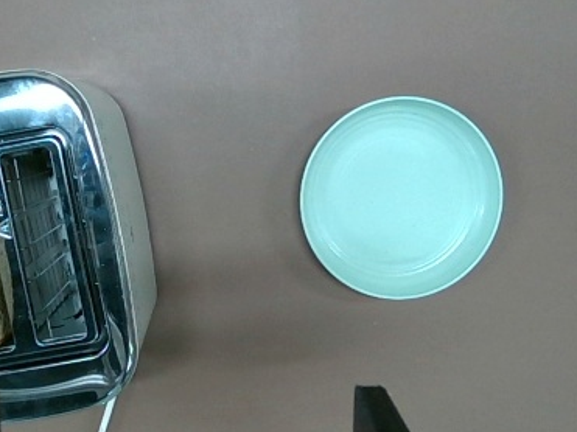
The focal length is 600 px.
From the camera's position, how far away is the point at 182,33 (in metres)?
0.570

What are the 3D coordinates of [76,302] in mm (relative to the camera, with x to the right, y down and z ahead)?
(-154, 63, 429)

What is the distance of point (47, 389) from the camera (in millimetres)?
418

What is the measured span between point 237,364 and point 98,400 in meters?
0.218

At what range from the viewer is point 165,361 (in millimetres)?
619

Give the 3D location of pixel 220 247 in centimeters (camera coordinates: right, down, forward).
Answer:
(-7.0, 3.2, 60.8)

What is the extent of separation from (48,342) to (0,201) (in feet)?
0.348

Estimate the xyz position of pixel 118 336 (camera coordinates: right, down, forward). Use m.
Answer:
(-0.120, 0.085, 0.423)

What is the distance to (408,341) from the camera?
0.649 metres

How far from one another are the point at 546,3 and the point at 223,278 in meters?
0.422

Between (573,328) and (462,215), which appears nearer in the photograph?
(462,215)

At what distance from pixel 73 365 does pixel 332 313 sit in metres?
0.290

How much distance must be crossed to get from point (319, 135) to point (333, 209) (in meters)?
0.074

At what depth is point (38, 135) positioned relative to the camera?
1.287 feet

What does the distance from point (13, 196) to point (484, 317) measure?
0.479 m

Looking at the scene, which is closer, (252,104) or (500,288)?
(252,104)

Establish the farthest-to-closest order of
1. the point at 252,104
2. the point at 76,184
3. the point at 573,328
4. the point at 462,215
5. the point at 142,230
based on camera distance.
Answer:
the point at 573,328
the point at 462,215
the point at 252,104
the point at 142,230
the point at 76,184

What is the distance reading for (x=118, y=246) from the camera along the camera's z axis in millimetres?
417

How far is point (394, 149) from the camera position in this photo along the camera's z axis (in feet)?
2.000

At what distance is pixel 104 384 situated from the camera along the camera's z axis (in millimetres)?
425

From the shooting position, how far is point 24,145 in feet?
1.288

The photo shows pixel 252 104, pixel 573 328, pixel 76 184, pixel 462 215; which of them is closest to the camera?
pixel 76 184

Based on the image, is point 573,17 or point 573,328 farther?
point 573,328
